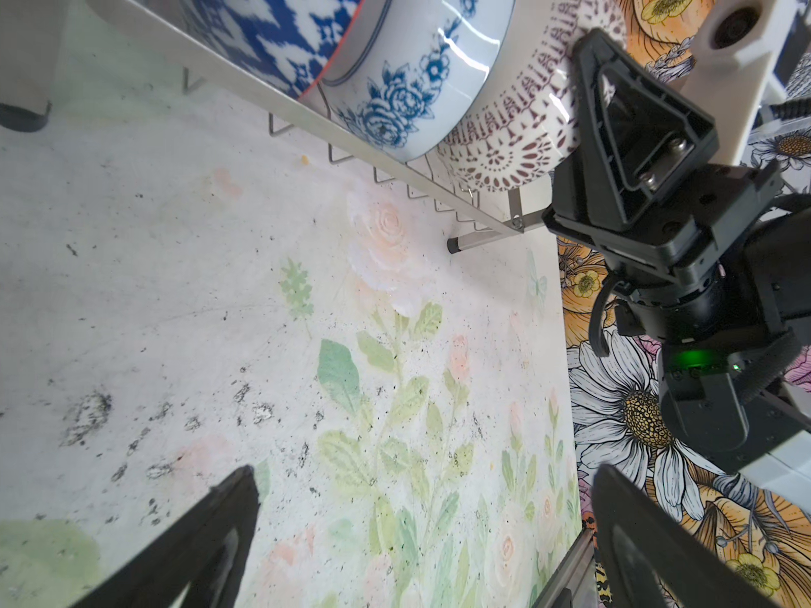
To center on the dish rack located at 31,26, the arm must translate left.
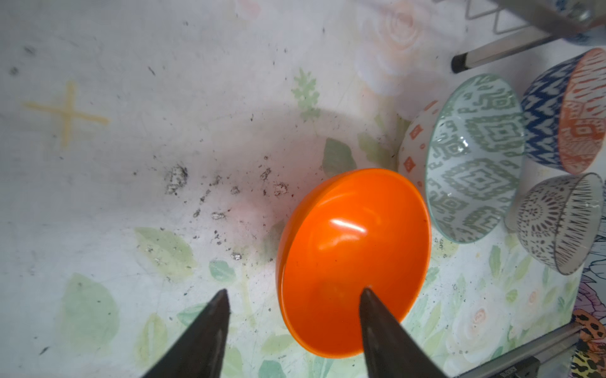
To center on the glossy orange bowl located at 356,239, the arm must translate right.
